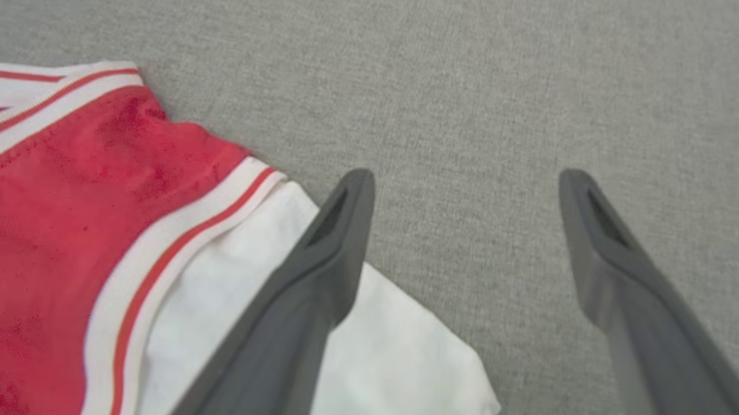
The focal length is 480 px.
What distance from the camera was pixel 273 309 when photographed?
3.06 inches

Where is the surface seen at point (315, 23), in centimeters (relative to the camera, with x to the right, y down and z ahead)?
(-2.7, -9.2, 23.7)

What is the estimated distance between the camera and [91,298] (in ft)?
0.608

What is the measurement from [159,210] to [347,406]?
100 millimetres

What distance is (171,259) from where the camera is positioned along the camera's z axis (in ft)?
0.618

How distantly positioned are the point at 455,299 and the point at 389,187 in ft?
0.174

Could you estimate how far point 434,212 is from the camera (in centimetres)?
19.6

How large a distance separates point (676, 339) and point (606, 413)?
11.9 cm

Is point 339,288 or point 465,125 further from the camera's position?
point 465,125

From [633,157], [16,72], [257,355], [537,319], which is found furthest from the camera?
[16,72]

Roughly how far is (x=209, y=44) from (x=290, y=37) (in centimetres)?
3.7

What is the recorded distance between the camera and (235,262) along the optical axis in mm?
187

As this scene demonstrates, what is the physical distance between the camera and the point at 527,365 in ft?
0.564

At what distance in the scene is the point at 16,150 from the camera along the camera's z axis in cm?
20.1

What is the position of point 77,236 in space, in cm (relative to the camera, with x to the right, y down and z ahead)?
(-10.3, 0.9, 19.2)

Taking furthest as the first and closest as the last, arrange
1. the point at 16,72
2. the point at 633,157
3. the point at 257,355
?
the point at 16,72
the point at 633,157
the point at 257,355

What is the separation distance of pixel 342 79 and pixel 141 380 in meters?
0.140

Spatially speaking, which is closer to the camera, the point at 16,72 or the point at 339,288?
the point at 339,288

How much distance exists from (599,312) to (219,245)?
147 millimetres

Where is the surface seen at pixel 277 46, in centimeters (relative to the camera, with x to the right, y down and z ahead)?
(-4.3, -7.7, 23.1)

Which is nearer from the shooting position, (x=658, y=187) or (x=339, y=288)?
(x=339, y=288)

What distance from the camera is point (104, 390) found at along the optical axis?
0.581 feet

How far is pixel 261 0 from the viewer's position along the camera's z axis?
244 mm
